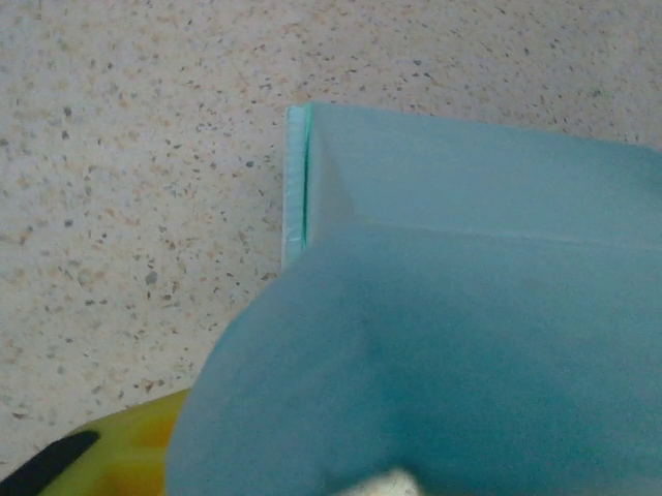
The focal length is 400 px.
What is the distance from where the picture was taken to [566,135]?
0.697ft

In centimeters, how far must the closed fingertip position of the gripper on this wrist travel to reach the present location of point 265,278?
7.5

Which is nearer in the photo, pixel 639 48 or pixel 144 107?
pixel 144 107

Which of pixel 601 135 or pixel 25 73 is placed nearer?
pixel 25 73

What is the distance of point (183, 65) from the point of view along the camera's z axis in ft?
0.619

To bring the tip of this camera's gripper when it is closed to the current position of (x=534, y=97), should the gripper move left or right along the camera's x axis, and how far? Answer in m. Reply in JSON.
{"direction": "right", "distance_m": 0.111}

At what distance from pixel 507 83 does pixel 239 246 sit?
0.173 m

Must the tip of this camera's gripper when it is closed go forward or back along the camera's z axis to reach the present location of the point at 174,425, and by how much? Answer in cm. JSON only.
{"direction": "back", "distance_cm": 2.3}

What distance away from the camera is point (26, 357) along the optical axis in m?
0.135

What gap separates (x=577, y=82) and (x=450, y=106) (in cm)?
8.8

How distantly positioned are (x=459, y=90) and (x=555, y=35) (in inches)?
3.47

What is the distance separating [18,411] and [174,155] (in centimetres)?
10.8

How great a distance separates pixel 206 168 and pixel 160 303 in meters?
0.060

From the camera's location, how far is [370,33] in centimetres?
21.7

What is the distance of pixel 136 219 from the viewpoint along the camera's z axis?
0.520ft

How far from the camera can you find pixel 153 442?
6.6 centimetres

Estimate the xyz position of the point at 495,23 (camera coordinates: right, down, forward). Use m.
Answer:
(0.098, -0.134, 0.238)

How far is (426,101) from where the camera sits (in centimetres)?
20.6

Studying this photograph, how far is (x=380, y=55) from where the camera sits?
0.212 meters

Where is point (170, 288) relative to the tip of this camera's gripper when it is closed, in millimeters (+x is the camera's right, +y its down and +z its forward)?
(-62, -19, 58)

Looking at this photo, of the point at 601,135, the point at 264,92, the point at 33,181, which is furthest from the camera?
the point at 601,135

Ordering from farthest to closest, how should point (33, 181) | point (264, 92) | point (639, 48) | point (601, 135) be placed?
1. point (639, 48)
2. point (601, 135)
3. point (264, 92)
4. point (33, 181)

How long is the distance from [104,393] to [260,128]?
12.3 centimetres

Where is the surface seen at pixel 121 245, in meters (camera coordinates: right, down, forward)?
(-0.081, -0.001, 0.154)

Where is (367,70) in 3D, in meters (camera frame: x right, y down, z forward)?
(0.019, -0.091, 0.207)

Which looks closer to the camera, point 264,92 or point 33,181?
point 33,181

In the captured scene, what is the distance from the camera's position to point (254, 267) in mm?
160
